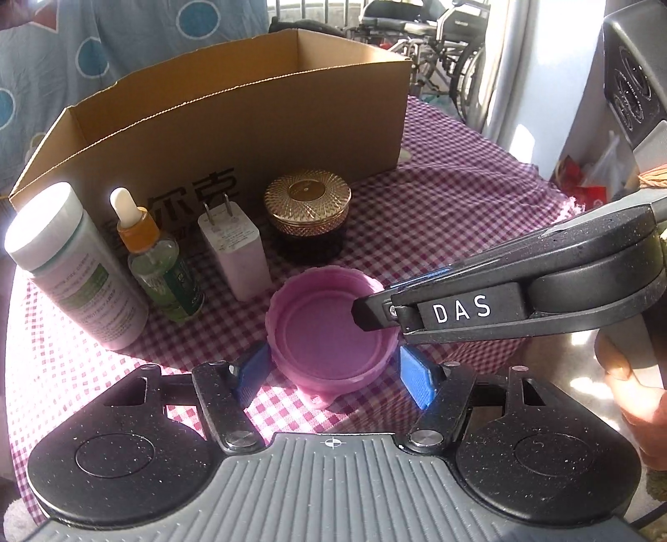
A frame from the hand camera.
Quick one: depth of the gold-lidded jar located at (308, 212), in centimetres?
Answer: Approx. 17.7 cm
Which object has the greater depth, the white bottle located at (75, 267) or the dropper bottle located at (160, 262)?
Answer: The dropper bottle
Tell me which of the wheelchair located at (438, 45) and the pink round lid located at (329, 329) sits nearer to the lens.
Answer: The pink round lid
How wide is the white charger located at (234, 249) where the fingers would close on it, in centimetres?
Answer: Approx. 2.7 cm
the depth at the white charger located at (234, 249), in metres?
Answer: Approx. 0.156 m
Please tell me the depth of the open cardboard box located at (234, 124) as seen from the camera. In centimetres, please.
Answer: Approx. 16.6 cm
